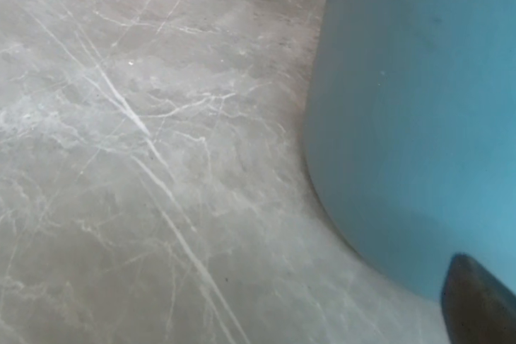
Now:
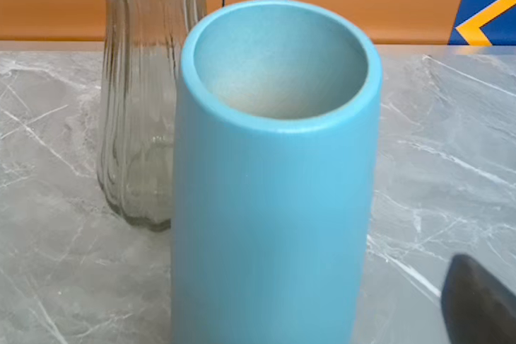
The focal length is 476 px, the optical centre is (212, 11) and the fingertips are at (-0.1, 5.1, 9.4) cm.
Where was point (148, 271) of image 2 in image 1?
[256, 43]
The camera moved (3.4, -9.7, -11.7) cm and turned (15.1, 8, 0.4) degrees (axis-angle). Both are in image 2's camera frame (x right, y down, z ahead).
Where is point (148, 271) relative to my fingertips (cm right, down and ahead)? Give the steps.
In image 1: (256, 43)
Lens distortion: small, but non-square pixels can throw off triangulation
Depth ≈ 32.9 cm
Right of the camera ≈ -4.4 cm
Down from the camera ≈ 16.8 cm
From the fingertips = (right, down, depth) − fingertips = (-4.4, 16.8, 32.9) − (-0.1, 5.1, 9.4) = (-4.3, 11.7, 23.5) cm
Between the fingers? no
